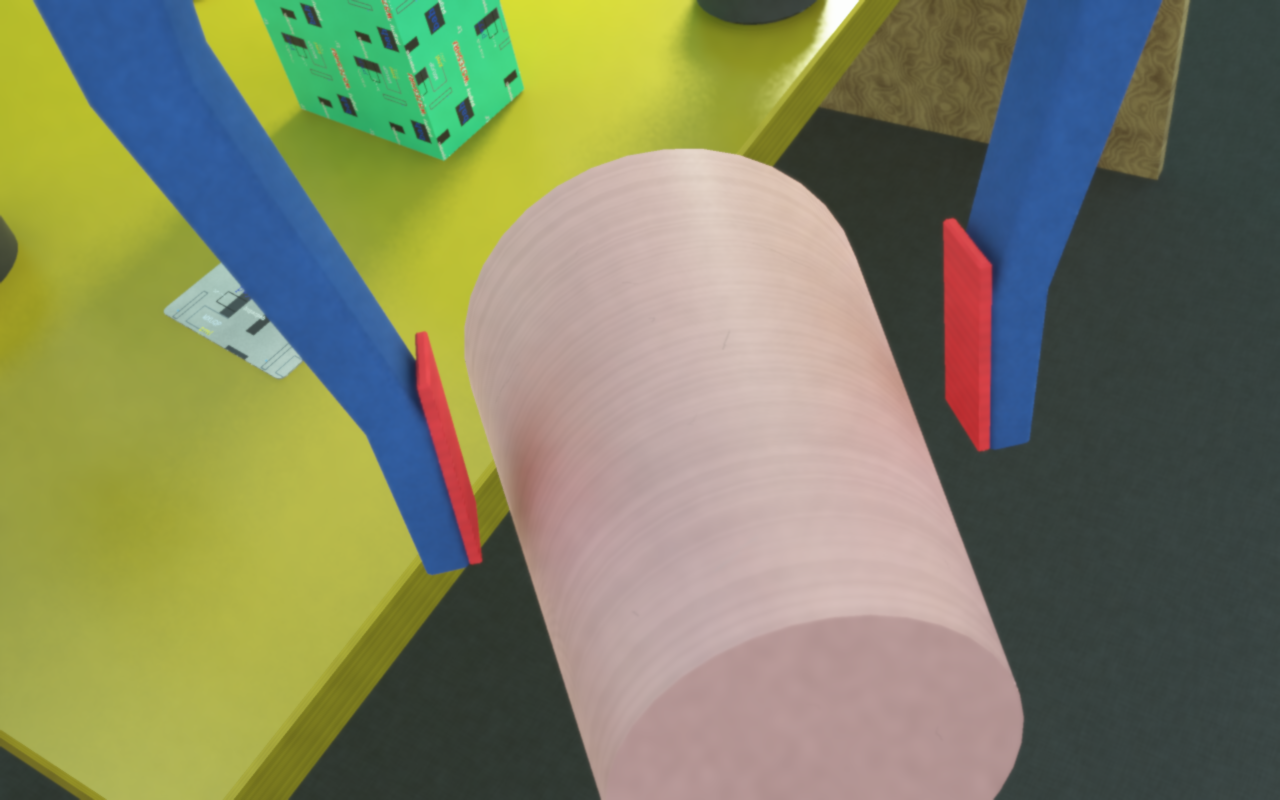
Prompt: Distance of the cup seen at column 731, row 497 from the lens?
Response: 6.2in

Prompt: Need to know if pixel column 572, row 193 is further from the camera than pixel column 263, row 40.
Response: nope

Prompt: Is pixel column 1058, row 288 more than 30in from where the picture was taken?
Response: yep

